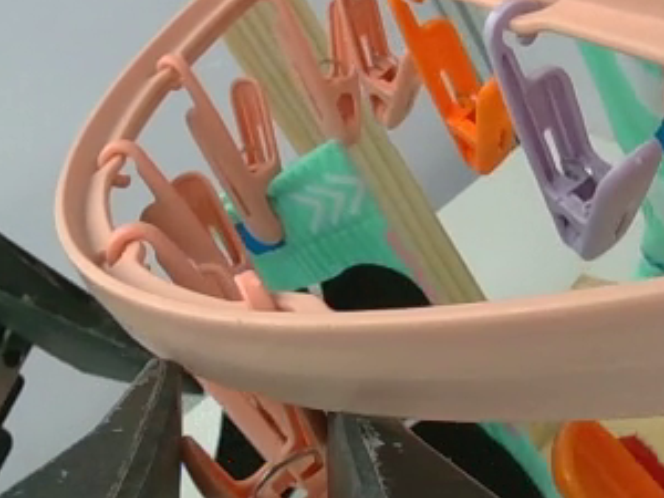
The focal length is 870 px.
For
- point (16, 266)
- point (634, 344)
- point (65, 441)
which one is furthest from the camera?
point (65, 441)

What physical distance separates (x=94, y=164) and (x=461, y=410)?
0.110 meters

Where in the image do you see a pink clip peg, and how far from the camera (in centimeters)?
(264, 494), 15.8 centimeters

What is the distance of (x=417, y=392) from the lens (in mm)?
116

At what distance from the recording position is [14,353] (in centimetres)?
24.3

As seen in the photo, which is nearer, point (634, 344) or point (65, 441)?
point (634, 344)

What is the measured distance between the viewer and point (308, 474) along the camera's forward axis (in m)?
0.159

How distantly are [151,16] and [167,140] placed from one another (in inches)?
4.68

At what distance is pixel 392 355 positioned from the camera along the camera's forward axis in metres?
0.113

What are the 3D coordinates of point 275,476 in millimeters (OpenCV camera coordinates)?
(-10, 41, 157)

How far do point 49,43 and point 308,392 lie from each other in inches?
28.46

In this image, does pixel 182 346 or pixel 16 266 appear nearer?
pixel 182 346

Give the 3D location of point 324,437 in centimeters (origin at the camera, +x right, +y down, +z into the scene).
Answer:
(-0.2, 3.3, 15.3)

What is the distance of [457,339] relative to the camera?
108mm

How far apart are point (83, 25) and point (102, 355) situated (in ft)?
2.065

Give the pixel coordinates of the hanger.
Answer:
(569, 339)

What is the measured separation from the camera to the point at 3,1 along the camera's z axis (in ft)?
2.433

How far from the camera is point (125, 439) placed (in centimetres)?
10.1

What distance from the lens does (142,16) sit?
79.4cm
